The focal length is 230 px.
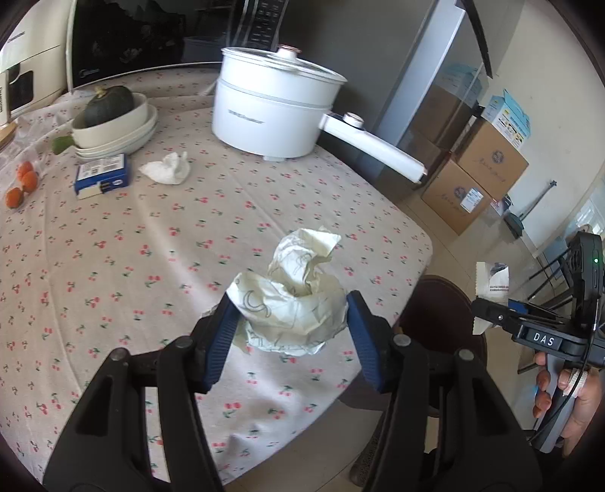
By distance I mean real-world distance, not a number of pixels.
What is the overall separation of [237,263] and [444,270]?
0.945 meters

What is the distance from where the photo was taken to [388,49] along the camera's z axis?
0.371 metres

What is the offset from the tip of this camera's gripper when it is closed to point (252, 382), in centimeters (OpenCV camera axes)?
(-3.6, 9.5, 4.7)

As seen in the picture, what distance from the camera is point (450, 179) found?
3.233 feet

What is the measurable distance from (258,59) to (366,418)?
0.766m

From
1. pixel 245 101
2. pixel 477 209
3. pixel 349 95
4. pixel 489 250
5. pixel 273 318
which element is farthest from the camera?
pixel 489 250

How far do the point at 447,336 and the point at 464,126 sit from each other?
3.701 ft

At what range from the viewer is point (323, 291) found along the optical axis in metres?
0.111

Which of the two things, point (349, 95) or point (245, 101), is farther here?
point (349, 95)

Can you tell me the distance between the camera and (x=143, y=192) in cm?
27.1

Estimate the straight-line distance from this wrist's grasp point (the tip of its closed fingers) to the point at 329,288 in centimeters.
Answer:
2.5

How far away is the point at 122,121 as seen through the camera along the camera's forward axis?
0.835 ft

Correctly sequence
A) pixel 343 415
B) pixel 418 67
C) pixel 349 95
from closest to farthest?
pixel 418 67, pixel 343 415, pixel 349 95

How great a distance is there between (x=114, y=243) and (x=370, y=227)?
0.366 meters

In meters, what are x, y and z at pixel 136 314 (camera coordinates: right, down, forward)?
(-0.155, 0.076, 0.184)

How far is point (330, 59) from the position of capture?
496 millimetres

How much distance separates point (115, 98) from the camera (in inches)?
9.62

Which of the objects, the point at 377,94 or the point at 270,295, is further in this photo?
the point at 377,94

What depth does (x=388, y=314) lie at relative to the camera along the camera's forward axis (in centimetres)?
25.5

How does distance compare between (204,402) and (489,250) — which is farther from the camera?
(489,250)

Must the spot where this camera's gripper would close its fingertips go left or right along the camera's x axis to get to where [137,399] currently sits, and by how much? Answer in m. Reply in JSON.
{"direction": "left", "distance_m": 0.053}

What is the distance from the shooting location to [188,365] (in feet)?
0.213

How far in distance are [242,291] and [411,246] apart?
342 mm

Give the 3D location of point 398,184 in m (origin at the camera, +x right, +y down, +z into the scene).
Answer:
(0.375, -0.190, 0.750)

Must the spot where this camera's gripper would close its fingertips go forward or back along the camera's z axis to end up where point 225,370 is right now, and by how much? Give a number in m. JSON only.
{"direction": "forward", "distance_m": 0.051}

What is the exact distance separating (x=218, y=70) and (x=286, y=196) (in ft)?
1.287

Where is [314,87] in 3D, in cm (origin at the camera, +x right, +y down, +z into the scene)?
(3.4, -23.3, 30.5)
